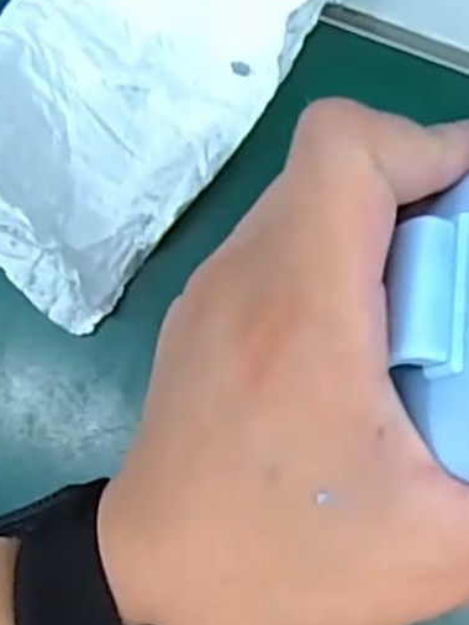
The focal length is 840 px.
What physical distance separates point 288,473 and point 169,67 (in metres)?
0.159

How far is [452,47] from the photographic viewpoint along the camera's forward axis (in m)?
0.265

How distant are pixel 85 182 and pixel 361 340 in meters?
0.138

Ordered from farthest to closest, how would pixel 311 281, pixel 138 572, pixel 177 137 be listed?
pixel 177 137
pixel 138 572
pixel 311 281

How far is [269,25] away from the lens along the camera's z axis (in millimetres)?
259

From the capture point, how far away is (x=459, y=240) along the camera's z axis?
0.155m

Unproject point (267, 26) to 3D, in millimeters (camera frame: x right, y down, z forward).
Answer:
(10, -88, 259)

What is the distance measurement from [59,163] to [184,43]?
0.055 meters

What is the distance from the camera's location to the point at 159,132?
26.1cm

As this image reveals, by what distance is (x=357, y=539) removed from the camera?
0.496ft

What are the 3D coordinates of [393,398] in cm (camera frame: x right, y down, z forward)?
(2.9, 1.6, 15.2)

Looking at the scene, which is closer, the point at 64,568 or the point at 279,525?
the point at 279,525

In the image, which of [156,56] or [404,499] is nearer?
[404,499]

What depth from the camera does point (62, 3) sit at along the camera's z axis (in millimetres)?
268

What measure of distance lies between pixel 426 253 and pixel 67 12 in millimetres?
165

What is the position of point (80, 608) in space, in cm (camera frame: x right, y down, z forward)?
(-3.1, 6.0, 17.0)

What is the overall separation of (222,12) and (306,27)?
2.7 cm

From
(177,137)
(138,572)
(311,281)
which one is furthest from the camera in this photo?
(177,137)

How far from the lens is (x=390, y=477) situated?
15.1 cm

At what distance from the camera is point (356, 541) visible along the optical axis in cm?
15.1

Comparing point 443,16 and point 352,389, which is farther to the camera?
point 443,16

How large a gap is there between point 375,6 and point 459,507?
175 millimetres

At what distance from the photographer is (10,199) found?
24.1cm
